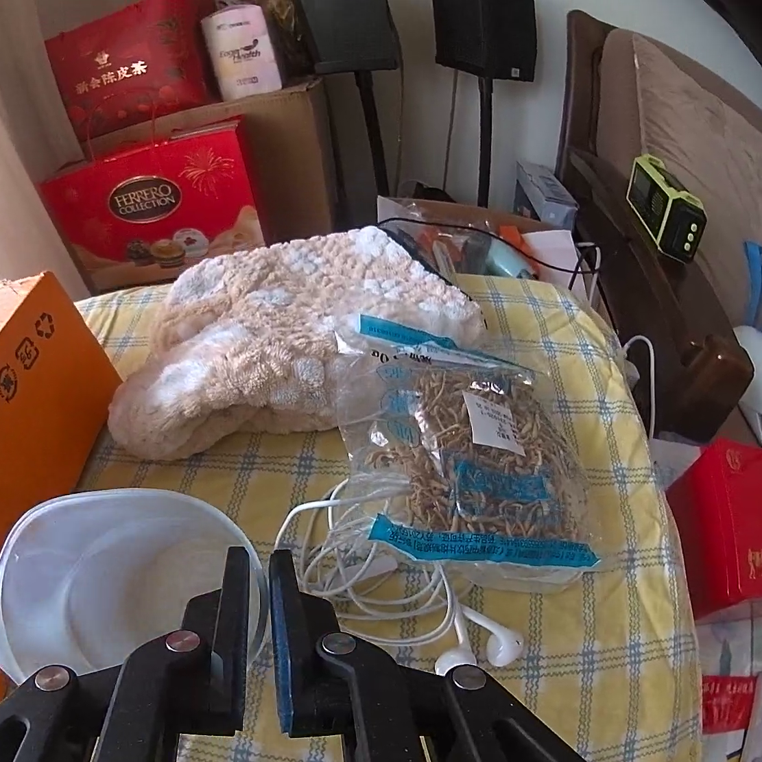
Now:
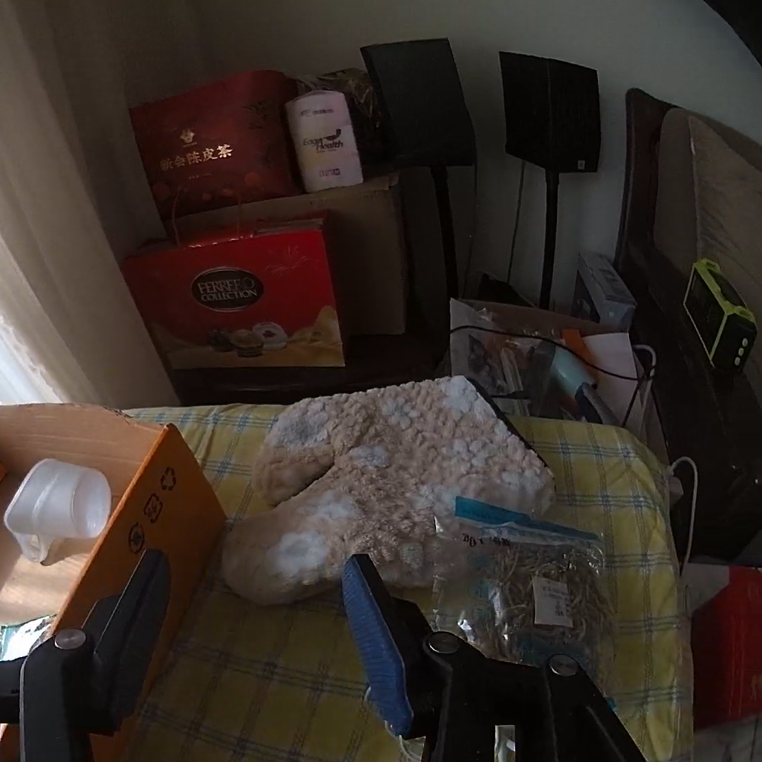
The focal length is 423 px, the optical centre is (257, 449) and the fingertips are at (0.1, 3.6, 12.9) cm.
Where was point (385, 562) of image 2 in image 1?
[276, 378]
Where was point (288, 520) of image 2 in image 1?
[172, 356]
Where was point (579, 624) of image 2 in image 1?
[534, 455]
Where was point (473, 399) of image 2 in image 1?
[384, 243]
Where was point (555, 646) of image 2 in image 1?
[505, 476]
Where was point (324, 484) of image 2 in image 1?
[215, 323]
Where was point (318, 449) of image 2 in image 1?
[214, 299]
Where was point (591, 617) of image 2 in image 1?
[548, 450]
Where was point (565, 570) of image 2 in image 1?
[506, 395]
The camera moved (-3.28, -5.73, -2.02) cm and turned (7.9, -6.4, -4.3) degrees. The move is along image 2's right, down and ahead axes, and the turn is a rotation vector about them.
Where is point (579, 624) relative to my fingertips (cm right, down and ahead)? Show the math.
In image 1: (534, 455)
Lens distortion: too large to triangulate
Estimated depth ≈ 15.0 cm
Right of the camera ≈ 16.0 cm
Down from the camera ≈ 8.7 cm
Offset = (right, down, depth) − fingertips = (16.0, 8.7, 15.0) − (0.1, 3.6, 12.9) = (15.9, 5.1, 2.1) cm
Is that point where the fingertips would close? no
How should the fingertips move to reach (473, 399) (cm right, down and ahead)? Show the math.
In image 1: (384, 243)
Lens distortion: too large to triangulate
Estimated depth ≈ 26.7 cm
Right of the camera ≈ 15.2 cm
Down from the camera ≈ -3.5 cm
Offset = (right, down, depth) − fingertips = (15.2, -3.5, 26.7) − (0.1, 3.6, 12.9) = (15.1, -7.1, 13.8) cm
Is that point where the fingertips would close? no
